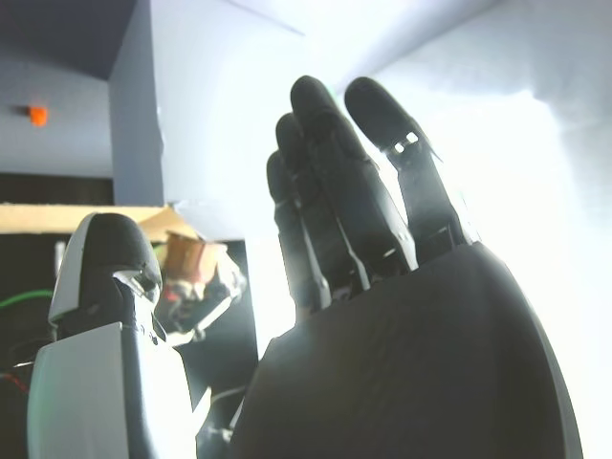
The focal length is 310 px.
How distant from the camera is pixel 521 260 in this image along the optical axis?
0.268 m
